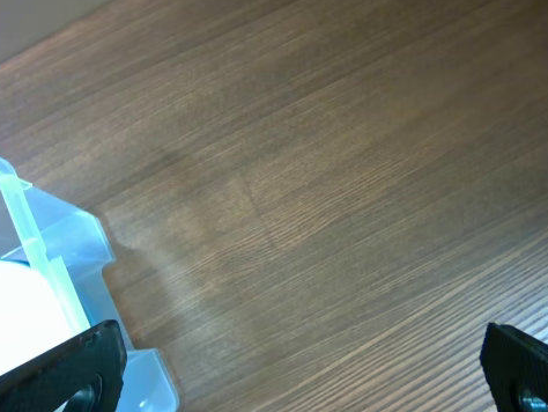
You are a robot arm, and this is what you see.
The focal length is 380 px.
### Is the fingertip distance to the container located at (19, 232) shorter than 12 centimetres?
No.

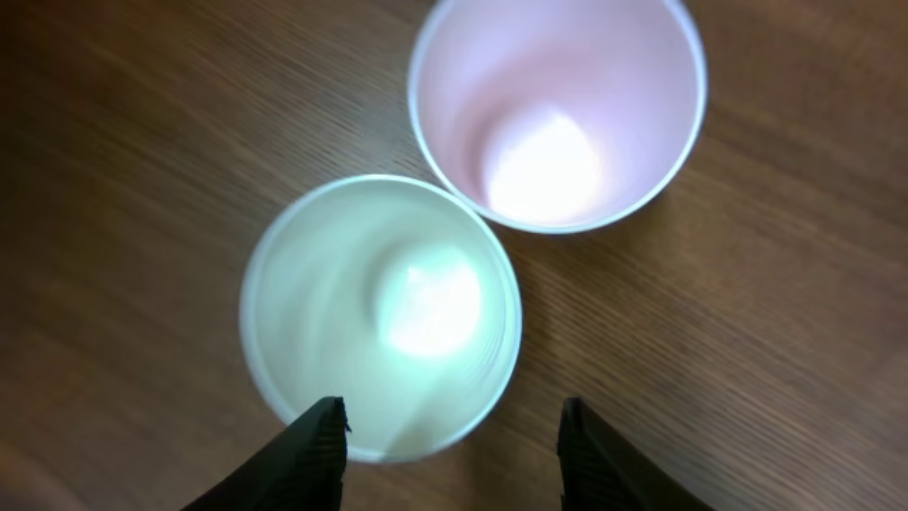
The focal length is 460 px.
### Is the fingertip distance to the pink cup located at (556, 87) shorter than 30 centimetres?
Yes.

